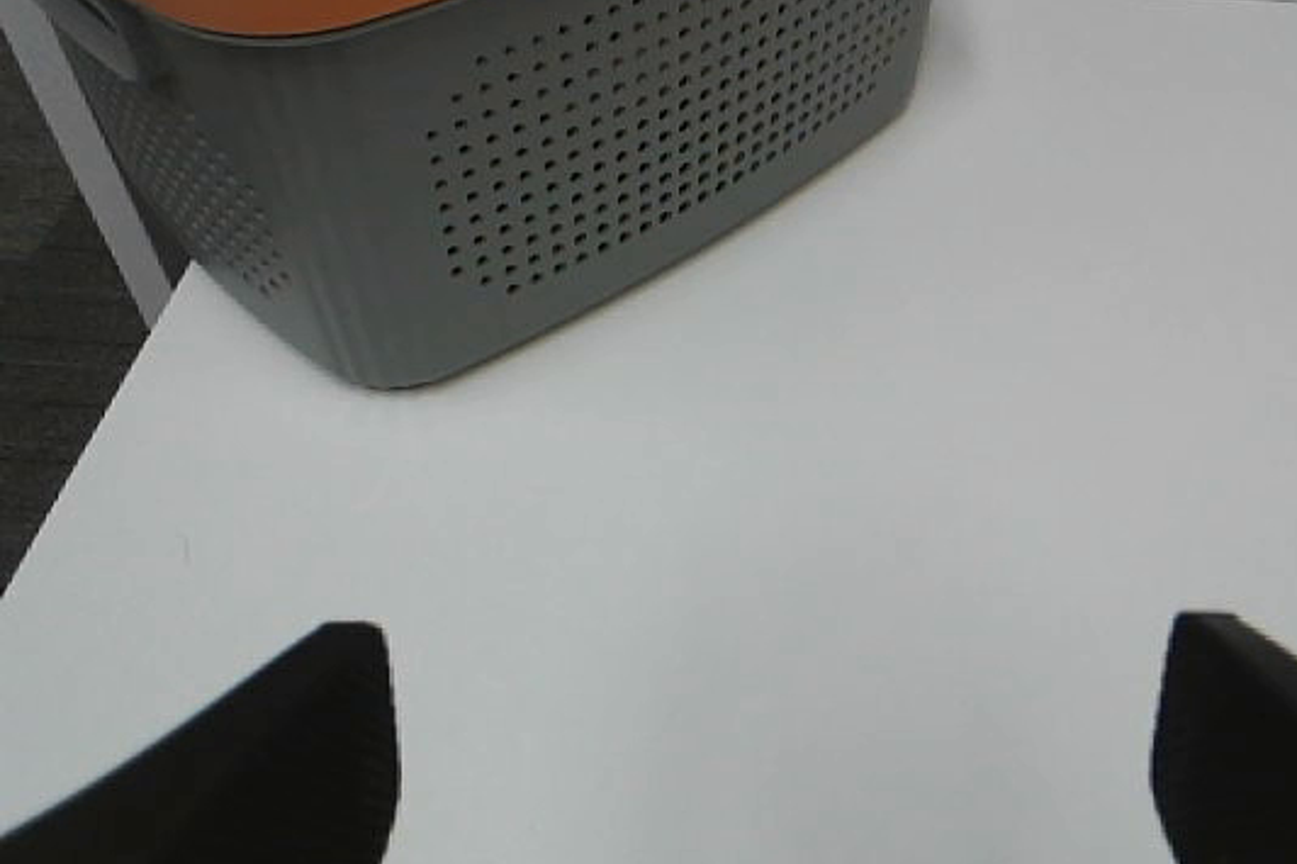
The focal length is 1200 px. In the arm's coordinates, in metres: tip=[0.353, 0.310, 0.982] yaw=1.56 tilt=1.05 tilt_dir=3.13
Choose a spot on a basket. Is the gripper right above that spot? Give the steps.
Basket: at (633, 125)
Spot straight below the gripper: below the image
Offset right in the image ≈ -0.046 m
Offset up in the image ≈ 0.308 m
Image right, in the arm's axes = (cos(yaw), sin(yaw)) = (cos(1.56), sin(1.56)) = (0.011, 1.000)
Image up, in the arm's axes = (-sin(yaw), cos(yaw)) = (-1.000, 0.011)
Move = offset right · image right + offset up · image up = -0.046 · (0.011, 1.000) + 0.308 · (-1.000, 0.011) = (-0.309, -0.043) m
Target = tip + move = (0.353, 0.310) + (-0.309, -0.043) = (0.044, 0.267) m
Distance to move = √((-0.309)² + (-0.043)²) = 0.312 m
Lined up (within 0.02 m)? 0.312 ≥ 0.02, so no
